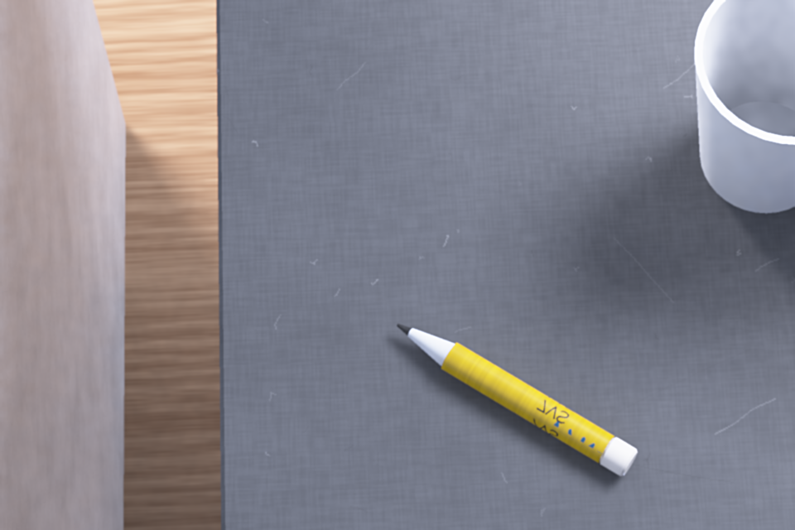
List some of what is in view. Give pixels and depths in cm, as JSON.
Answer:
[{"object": "marker", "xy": [527, 402], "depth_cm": 109.0}]

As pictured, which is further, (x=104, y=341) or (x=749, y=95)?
(x=104, y=341)

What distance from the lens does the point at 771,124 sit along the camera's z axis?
114.8cm

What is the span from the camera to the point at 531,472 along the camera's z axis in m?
1.092

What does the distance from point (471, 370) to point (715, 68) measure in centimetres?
17.1

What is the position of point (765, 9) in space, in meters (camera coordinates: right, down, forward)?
(0.160, -0.111, 1.088)

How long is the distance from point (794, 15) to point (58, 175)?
69.9 centimetres

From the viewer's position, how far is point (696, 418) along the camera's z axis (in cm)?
110.0

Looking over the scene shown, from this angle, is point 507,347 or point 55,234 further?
point 55,234

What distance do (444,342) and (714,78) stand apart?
16.7 cm

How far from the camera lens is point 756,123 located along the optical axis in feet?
3.769

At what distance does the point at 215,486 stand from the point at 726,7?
0.997m

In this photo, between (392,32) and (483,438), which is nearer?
(483,438)

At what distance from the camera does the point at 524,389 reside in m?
1.092

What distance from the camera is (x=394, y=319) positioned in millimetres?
1120

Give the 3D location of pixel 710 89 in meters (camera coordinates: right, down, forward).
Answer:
(0.131, -0.074, 1.048)

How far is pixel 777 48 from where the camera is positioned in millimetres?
1115

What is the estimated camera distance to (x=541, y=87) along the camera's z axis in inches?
45.73
